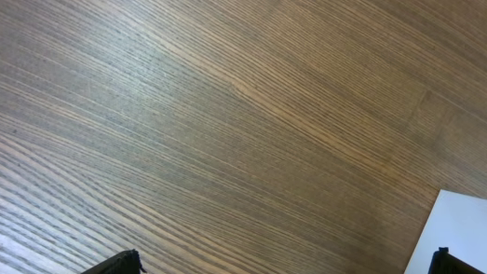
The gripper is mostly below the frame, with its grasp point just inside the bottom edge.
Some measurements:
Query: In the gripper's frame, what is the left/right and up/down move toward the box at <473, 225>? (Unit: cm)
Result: Right by 15.3 centimetres, down by 8.3 centimetres
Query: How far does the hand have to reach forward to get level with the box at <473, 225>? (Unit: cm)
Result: 12.6 centimetres
